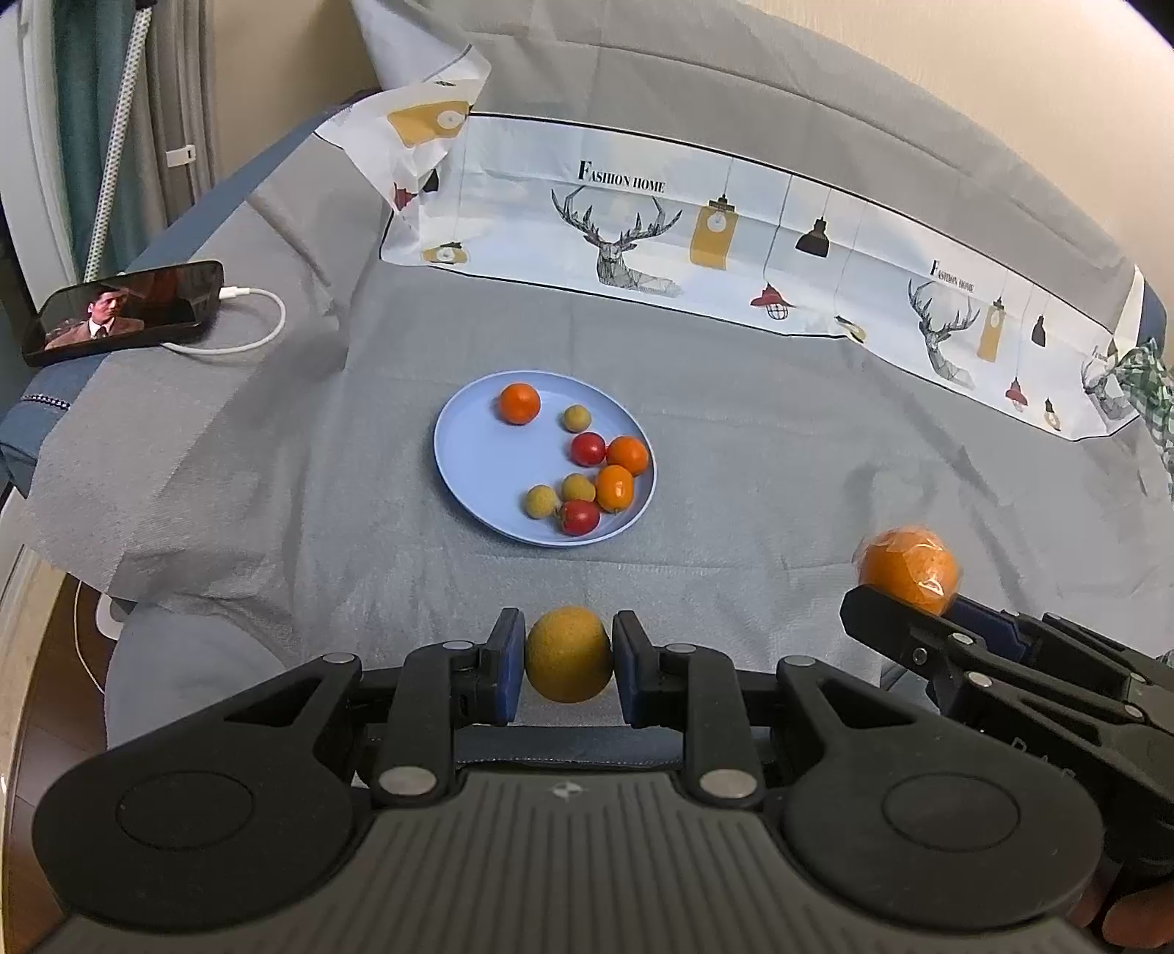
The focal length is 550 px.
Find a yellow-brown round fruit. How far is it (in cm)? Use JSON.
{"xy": [569, 661], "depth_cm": 12.5}
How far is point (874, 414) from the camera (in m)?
0.64
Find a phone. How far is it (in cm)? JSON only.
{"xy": [125, 312], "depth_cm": 25.7}
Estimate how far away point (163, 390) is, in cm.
25.7
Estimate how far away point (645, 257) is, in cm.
73.4
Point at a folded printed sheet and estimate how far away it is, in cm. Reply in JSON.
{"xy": [734, 250], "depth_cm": 74.8}
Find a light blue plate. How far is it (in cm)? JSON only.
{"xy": [470, 470], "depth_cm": 45.1}
